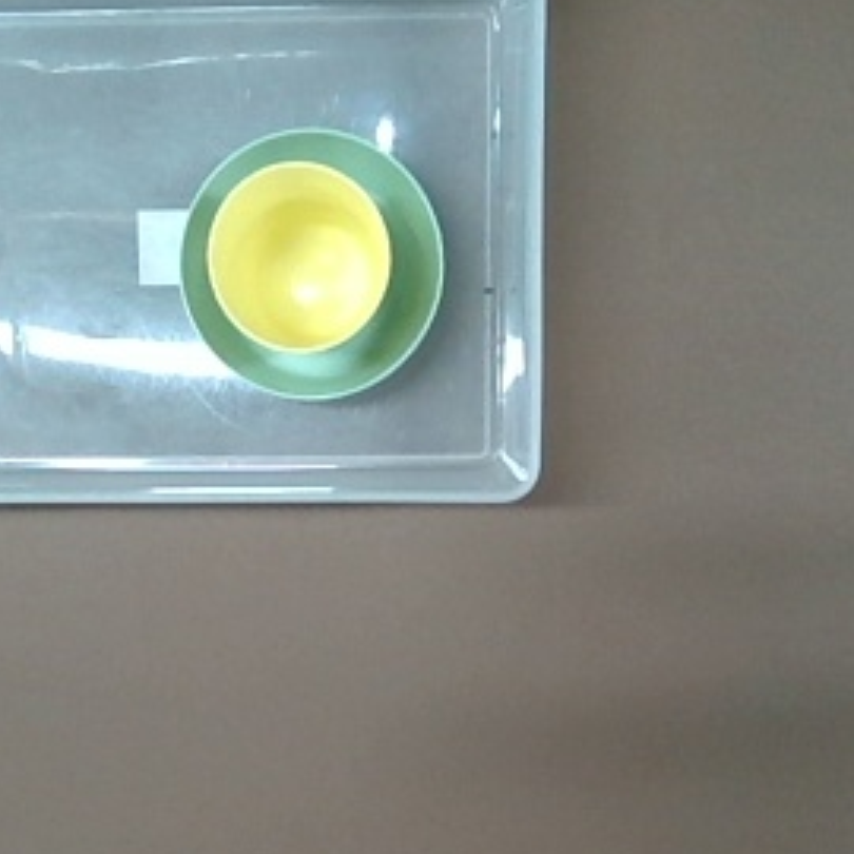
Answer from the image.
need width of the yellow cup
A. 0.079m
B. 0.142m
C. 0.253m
A
